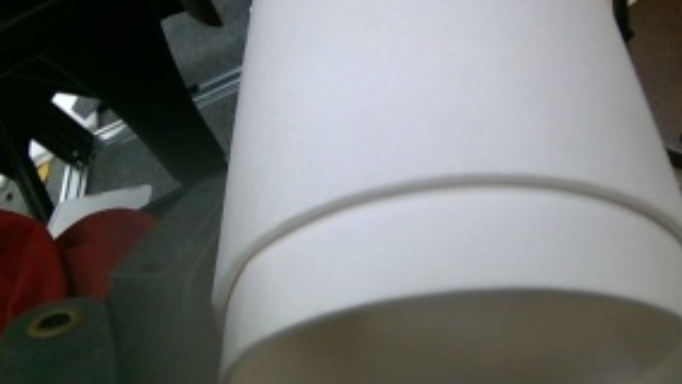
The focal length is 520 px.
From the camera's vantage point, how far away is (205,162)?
22.51 inches

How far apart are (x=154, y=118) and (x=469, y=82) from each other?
0.493 m

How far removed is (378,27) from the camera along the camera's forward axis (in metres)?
0.062

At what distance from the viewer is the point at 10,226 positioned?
36.5cm

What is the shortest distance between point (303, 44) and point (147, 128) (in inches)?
19.26

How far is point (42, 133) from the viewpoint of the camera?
1.516 meters

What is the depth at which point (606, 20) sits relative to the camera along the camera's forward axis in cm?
7.1

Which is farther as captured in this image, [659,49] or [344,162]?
[659,49]

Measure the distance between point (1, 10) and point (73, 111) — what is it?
1.449 metres

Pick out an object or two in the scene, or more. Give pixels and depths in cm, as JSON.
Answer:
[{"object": "cup", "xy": [443, 66], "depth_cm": 5.7}]

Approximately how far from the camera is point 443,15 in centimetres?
6.1

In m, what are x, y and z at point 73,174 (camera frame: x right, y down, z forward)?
(-0.781, -0.055, 1.594)

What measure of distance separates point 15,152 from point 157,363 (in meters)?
1.576

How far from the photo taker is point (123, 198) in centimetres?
120.8

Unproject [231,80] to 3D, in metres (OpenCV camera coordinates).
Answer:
(-0.304, -0.316, 1.488)

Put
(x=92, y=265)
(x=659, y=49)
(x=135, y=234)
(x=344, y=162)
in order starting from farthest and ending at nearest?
(x=135, y=234) > (x=92, y=265) > (x=659, y=49) > (x=344, y=162)

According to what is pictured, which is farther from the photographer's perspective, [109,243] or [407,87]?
[109,243]

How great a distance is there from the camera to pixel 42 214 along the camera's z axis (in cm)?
142.7
